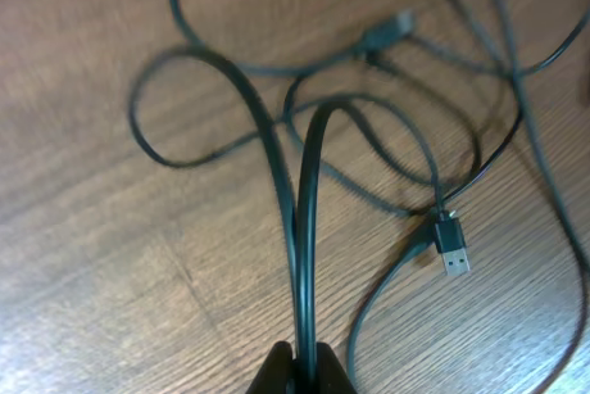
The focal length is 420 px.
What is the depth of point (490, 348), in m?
0.23
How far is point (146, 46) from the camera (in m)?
0.24
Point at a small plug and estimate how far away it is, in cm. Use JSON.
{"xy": [449, 236], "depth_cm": 23.2}
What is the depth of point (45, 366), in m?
0.20
